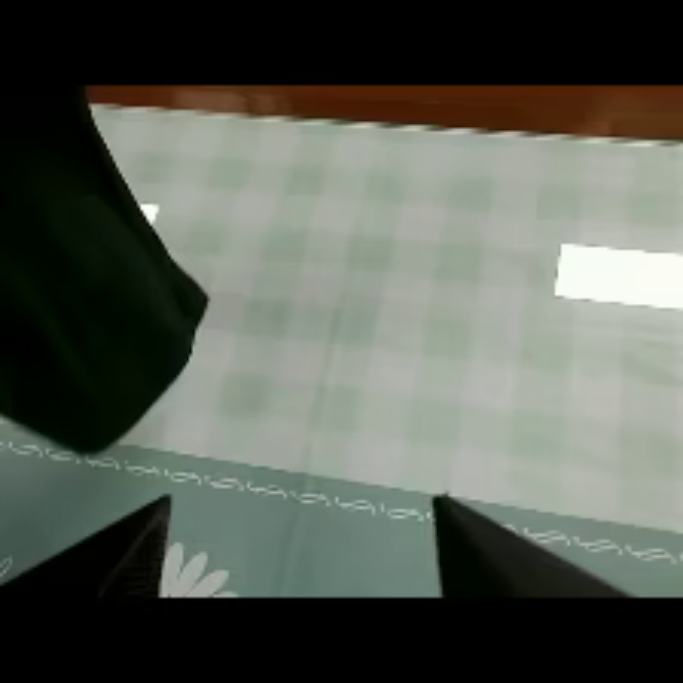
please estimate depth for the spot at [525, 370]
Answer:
roughly 0.573 m
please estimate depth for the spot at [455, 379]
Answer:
roughly 0.576 m
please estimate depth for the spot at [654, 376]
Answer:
roughly 0.557 m
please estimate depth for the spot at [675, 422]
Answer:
roughly 0.539 m
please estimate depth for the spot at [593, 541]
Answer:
roughly 0.509 m
